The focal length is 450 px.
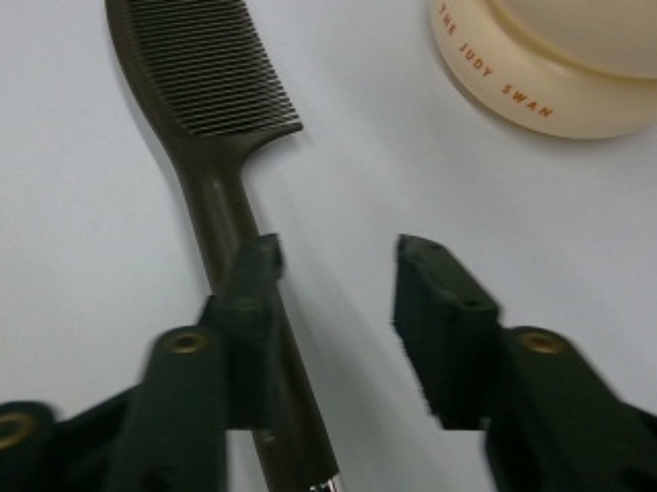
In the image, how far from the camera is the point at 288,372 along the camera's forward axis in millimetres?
106

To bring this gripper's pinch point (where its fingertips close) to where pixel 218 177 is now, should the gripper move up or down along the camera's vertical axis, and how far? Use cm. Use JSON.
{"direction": "up", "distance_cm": 2.9}

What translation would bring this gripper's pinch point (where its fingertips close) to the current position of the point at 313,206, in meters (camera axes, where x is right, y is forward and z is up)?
(-0.007, 0.039, 0.020)

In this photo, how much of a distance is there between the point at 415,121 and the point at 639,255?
0.090m

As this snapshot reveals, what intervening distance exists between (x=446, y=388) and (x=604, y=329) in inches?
3.98

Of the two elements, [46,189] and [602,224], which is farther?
[602,224]

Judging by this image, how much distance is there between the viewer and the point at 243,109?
153mm

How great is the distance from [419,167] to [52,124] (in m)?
0.130

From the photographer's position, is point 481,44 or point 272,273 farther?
point 481,44

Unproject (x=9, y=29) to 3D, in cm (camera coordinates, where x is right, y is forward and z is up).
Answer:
(-11.9, 15.8, 8.1)

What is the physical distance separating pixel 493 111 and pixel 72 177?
0.152 m

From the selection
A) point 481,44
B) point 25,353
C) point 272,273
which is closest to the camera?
point 272,273

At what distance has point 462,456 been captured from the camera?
0.133 metres

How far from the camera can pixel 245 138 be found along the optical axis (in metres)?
0.149

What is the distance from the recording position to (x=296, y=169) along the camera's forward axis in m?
0.155

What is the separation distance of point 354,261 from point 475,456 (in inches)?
2.67

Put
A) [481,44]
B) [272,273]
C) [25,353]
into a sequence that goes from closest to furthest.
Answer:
[272,273], [25,353], [481,44]

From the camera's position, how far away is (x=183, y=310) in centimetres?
13.6

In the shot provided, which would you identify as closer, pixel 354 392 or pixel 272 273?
pixel 272 273

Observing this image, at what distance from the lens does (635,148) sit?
0.173 meters

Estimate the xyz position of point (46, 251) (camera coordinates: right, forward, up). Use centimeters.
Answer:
(-9.0, 13.6, -0.2)

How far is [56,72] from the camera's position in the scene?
155 millimetres

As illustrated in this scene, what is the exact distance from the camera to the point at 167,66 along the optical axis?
0.506ft

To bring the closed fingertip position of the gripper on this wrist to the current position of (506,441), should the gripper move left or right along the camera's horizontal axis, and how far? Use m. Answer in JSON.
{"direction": "right", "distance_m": 0.024}

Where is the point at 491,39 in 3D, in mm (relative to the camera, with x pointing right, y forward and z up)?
(52, 144, 65)

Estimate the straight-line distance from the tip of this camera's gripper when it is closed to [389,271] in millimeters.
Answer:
39

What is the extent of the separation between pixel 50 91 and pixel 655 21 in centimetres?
18.4
